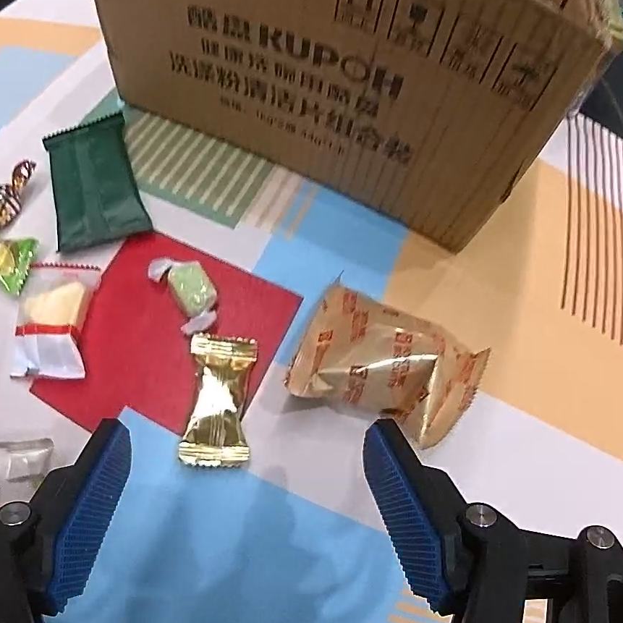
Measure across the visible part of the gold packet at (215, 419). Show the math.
True size ≈ 5.7 cm
Endpoints: (212, 465), (222, 337)
Size in pixels = √((222 - 212)² + (465 - 337)²) = 128 px
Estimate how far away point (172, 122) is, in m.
0.264
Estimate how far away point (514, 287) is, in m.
0.222
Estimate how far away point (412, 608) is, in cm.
15.8
